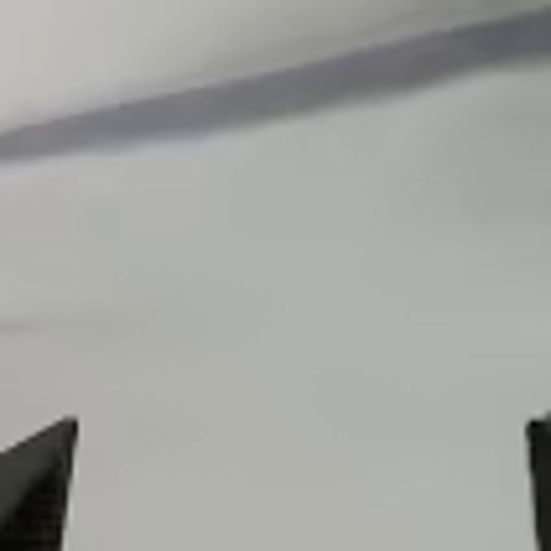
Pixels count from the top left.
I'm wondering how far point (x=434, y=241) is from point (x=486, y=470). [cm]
~5.3 centimeters.
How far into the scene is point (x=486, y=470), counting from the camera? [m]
~0.268 meters.
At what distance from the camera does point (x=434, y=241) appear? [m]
~0.259 meters.
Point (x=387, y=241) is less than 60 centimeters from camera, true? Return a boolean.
True
